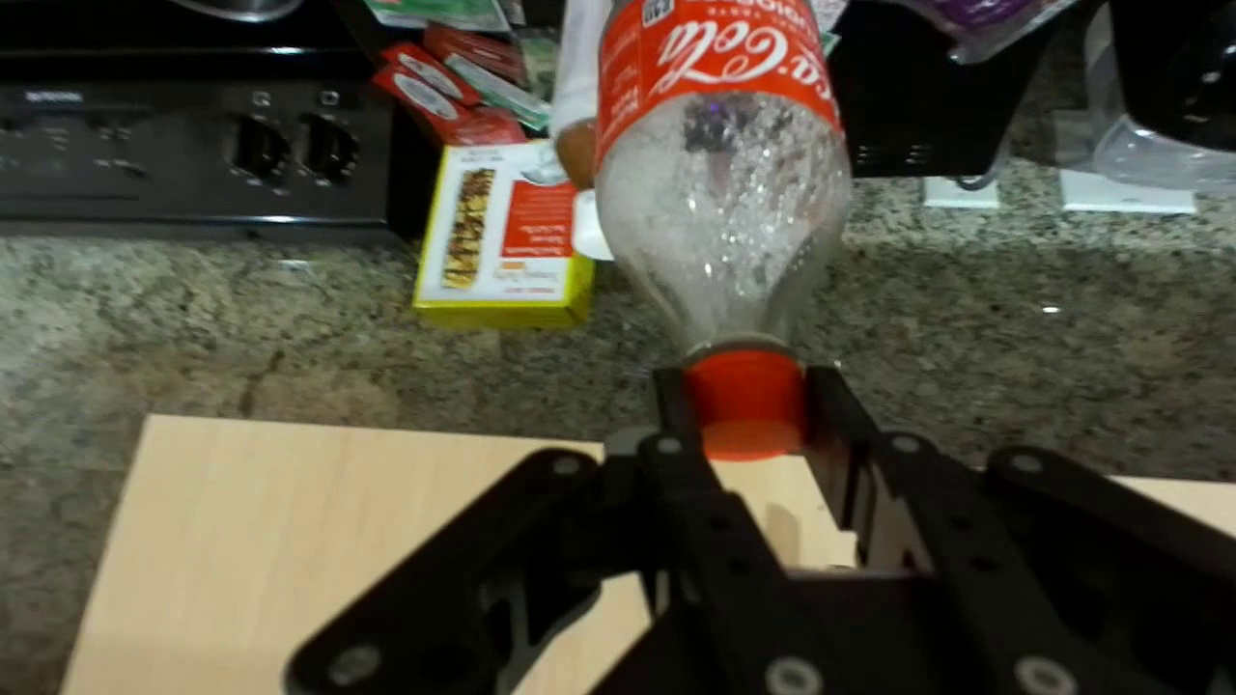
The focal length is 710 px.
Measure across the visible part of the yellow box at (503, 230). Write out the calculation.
Actual size: about 16.0 cm
Edges: (503, 145), (503, 327)
Apparent size = 327 - 145 = 182 px
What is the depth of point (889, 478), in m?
0.119
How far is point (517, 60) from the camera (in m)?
0.513
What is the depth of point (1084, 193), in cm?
68.0
